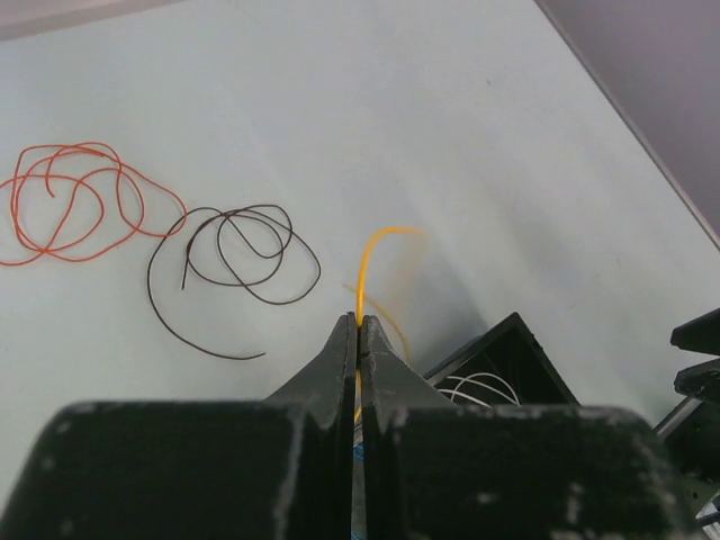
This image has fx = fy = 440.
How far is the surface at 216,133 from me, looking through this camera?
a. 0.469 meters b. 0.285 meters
a
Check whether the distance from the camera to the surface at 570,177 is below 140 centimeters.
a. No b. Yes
b
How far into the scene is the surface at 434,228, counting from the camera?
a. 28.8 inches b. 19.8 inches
b
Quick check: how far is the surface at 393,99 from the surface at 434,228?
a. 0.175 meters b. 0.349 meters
a
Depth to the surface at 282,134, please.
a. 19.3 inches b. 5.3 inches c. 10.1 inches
a
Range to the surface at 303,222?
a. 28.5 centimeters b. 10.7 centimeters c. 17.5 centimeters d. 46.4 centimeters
d
